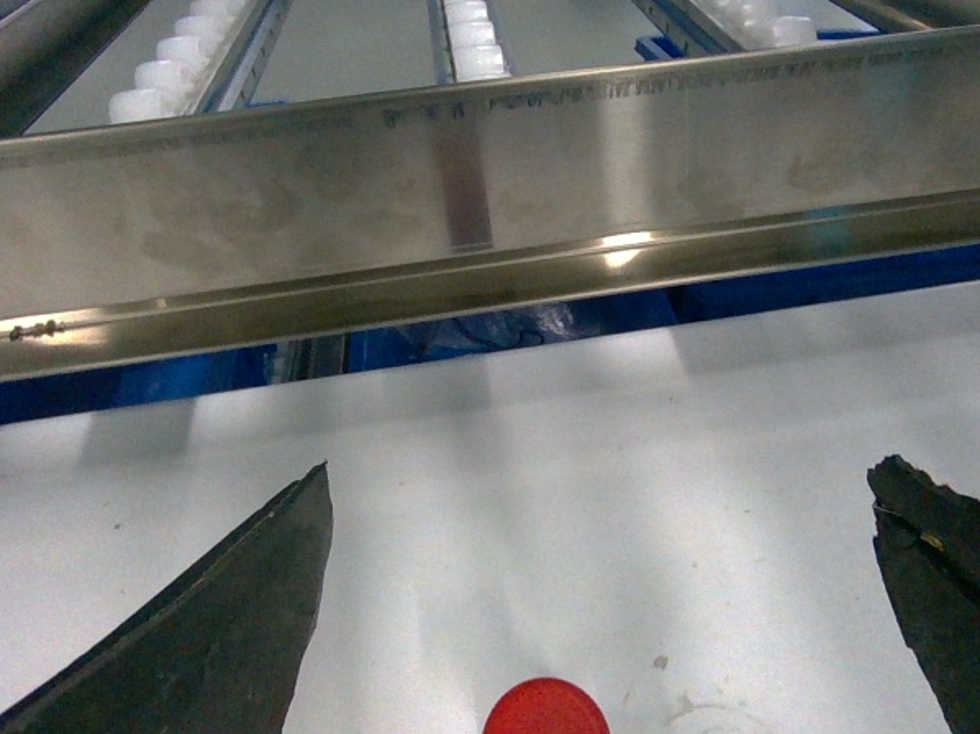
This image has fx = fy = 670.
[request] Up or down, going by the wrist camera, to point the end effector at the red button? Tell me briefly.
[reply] Down, toward the red button.
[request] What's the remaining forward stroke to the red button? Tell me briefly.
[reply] The red button is 1.7 inches ahead.
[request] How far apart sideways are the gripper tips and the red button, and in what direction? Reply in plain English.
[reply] 0.2 inches to the left to line up with the red button.
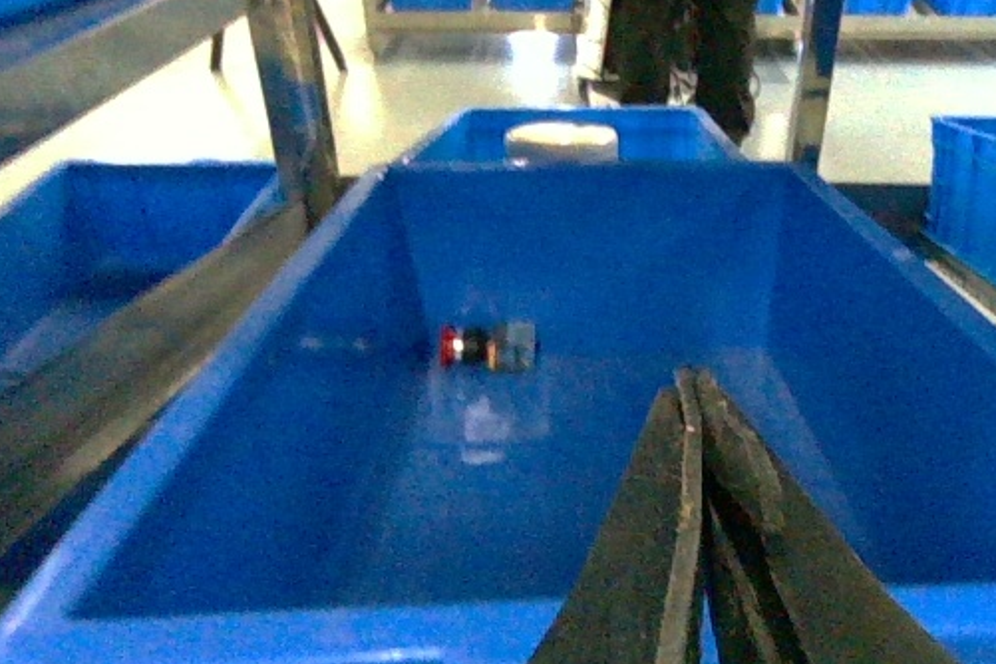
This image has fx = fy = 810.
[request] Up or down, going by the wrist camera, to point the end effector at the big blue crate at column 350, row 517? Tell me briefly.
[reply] Down, toward the big blue crate at column 350, row 517.
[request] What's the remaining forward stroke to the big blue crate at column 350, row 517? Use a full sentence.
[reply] The big blue crate at column 350, row 517 is 10.0 inches ahead.
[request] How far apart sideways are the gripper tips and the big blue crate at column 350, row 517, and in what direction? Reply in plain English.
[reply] 6.5 inches to the left to line up with the big blue crate at column 350, row 517.
